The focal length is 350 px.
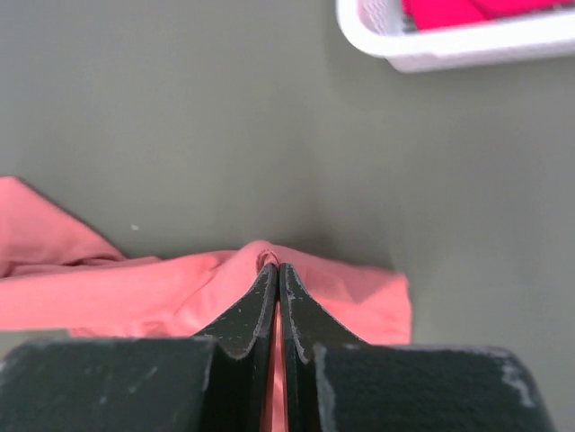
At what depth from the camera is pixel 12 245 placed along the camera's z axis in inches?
16.64

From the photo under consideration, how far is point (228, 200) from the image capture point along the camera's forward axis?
36.6 centimetres

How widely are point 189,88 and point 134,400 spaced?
40.9 centimetres

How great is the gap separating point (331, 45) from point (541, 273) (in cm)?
27.9

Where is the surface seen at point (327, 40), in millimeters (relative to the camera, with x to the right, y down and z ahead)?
(40, -179, 352)

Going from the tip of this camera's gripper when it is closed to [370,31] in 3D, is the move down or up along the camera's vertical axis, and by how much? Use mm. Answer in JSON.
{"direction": "up", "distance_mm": 147}

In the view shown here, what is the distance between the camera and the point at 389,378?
3.1cm

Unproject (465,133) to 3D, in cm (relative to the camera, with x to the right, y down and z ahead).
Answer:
(15.7, -7.5, 30.8)

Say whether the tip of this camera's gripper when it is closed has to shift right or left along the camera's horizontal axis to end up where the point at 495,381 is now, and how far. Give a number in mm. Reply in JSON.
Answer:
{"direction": "right", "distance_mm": 22}

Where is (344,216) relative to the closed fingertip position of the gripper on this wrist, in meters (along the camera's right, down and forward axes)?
(0.057, -0.023, 0.182)

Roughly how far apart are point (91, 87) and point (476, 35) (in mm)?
425

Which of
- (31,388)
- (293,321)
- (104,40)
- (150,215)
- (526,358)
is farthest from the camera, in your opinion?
(104,40)

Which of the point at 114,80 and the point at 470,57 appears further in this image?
the point at 114,80

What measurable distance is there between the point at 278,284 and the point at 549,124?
0.299 m

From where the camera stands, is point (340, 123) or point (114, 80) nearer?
point (340, 123)

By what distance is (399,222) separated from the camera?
31.7 centimetres

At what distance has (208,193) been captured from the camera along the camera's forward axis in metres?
0.373

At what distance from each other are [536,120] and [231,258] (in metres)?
0.289

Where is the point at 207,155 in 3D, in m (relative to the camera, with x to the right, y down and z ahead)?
(-0.086, -0.068, 0.378)

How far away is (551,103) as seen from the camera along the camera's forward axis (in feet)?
0.956

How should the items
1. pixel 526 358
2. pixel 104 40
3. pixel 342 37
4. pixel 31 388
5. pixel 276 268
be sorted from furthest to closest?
pixel 104 40 > pixel 342 37 > pixel 526 358 > pixel 276 268 > pixel 31 388

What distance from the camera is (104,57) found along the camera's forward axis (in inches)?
17.03

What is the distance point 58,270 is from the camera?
0.387 meters

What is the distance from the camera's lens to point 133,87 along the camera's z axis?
41.5 centimetres

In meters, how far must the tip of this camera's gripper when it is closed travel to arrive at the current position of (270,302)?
0.050

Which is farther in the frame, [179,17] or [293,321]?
[179,17]

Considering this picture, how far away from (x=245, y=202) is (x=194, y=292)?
10.1 centimetres
